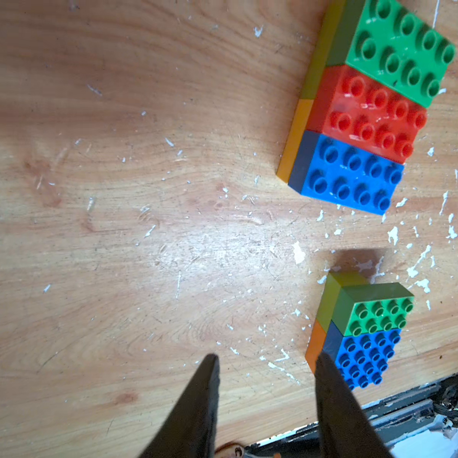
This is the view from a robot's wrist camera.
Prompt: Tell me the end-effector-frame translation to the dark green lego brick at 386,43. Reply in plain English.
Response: It's 59 mm to the right, 105 mm up and 89 mm forward.

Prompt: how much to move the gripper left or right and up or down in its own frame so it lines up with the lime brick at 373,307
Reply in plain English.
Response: To center the lime brick at 373,307 on the tool axis, the gripper moves 85 mm to the right and 61 mm down.

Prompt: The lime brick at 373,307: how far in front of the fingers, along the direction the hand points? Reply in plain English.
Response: Around 91 mm to go.

